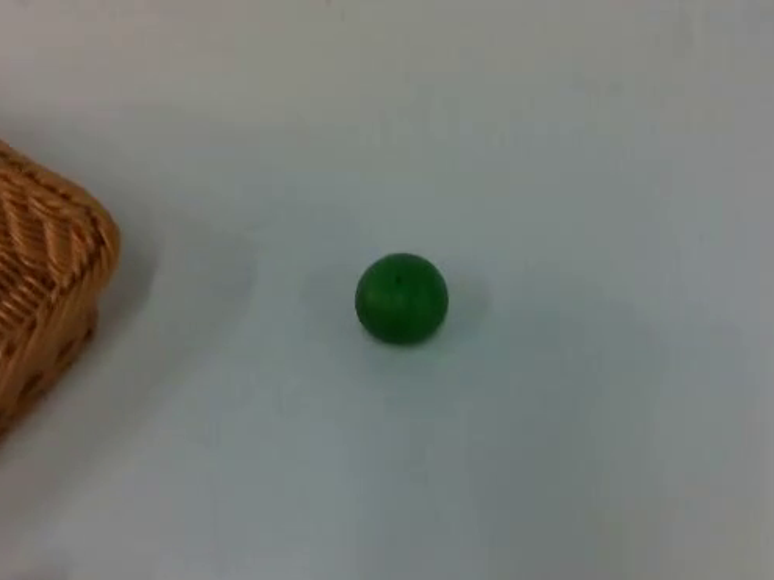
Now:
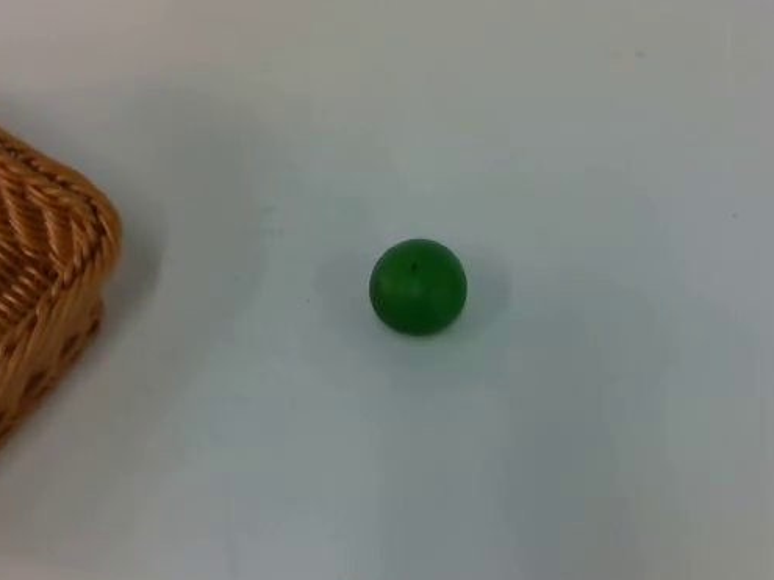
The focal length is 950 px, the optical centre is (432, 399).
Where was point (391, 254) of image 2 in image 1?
[376, 267]
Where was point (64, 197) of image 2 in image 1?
[65, 209]
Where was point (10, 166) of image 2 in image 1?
[13, 179]
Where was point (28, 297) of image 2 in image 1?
[27, 304]
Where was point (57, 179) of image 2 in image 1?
[58, 191]
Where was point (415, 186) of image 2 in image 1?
[400, 204]
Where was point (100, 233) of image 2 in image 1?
[99, 243]
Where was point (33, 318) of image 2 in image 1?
[32, 322]
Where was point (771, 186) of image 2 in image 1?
[740, 208]
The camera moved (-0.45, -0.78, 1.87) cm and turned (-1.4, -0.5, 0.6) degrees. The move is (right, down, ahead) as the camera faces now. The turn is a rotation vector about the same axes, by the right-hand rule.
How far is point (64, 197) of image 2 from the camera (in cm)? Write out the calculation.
Match in image 1: (65, 209)
Lens distortion: small
Corrected for the turn = (65, 209) rotated by (1.4, 0.5, -0.6) degrees = (71, 189)
Shift in y = 189 − 197 = -8 px, too small to triangulate
Depth ≈ 40.7 cm
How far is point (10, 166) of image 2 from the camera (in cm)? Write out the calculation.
Match in image 1: (13, 179)
Lens distortion: small
Corrected for the turn = (13, 179) rotated by (1.4, 0.5, -0.6) degrees = (18, 160)
Shift in x = 18 − 10 = 8 px, too small to triangulate
Depth ≈ 41.8 cm
